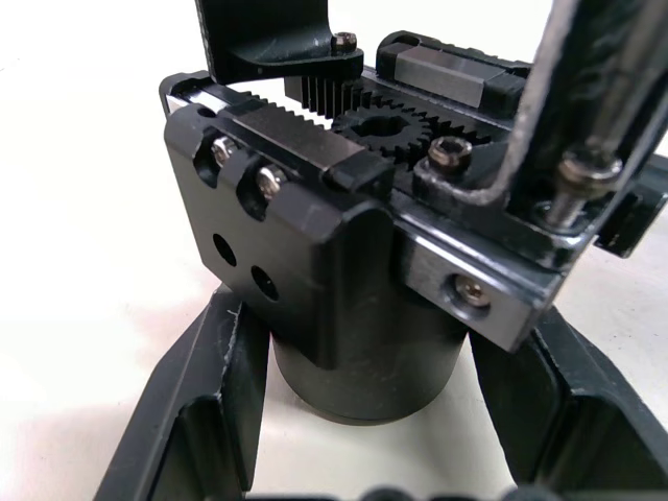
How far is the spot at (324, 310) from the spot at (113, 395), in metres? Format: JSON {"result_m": 0.066}
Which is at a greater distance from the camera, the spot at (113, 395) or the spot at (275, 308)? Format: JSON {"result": "spot at (113, 395)"}
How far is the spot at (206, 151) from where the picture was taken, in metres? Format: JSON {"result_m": 0.061}
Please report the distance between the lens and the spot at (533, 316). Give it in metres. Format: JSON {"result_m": 0.048}
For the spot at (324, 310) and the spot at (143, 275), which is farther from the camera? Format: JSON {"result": "spot at (143, 275)"}
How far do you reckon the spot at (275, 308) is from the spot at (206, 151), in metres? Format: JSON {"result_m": 0.025}
